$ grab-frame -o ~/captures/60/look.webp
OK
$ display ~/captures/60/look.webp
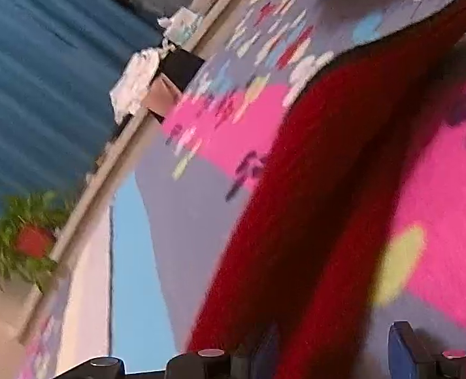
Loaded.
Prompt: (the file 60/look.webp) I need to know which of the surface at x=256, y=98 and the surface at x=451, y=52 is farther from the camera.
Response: the surface at x=256, y=98

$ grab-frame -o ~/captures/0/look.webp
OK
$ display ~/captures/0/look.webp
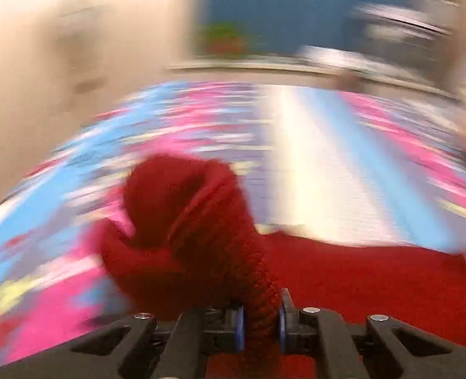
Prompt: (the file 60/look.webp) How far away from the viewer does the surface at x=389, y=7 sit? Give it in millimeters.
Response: approximately 382 mm

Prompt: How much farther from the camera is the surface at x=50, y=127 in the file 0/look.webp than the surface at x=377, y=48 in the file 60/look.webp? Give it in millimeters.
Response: 1551 mm

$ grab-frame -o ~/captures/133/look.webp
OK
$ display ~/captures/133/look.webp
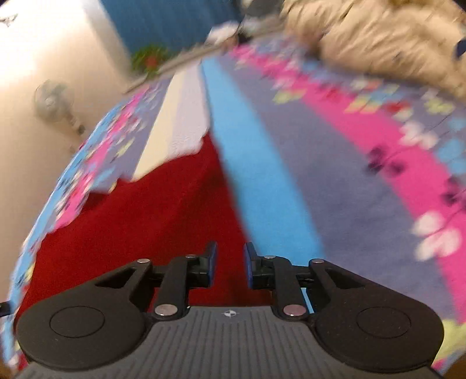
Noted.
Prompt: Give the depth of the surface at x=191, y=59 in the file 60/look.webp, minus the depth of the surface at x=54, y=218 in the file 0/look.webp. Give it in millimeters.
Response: 1189 mm

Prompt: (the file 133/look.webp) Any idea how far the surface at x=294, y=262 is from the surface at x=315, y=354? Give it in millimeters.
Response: approximately 184 mm

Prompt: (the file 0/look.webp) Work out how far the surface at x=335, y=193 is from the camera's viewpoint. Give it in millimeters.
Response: approximately 605 mm

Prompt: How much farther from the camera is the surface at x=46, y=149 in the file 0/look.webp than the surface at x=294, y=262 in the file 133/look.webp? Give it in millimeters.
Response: 1519 mm

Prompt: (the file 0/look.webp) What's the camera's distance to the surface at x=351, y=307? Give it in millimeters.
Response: approximately 333 mm

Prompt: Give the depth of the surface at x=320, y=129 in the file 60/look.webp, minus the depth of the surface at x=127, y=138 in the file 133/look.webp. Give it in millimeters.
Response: -513 mm

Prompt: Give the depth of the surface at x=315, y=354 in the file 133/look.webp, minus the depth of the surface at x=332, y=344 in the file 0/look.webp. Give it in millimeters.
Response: -35 mm

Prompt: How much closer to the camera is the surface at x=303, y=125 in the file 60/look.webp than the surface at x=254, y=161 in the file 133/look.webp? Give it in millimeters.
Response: 146 mm

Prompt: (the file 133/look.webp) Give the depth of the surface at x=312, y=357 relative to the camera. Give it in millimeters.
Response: approximately 38 mm

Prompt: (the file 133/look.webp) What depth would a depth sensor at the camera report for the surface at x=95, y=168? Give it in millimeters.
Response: approximately 648 mm

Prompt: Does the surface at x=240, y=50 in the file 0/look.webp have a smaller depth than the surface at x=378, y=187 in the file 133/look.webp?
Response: no

